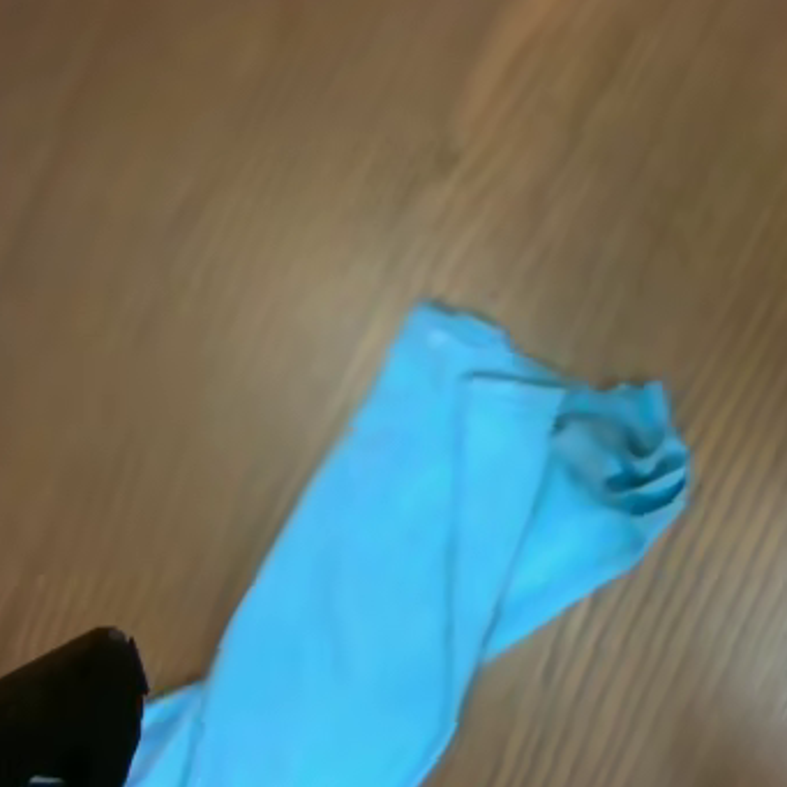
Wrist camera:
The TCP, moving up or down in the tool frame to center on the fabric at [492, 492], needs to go 5.0 inches down.
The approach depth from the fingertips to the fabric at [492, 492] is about 9.7 inches.
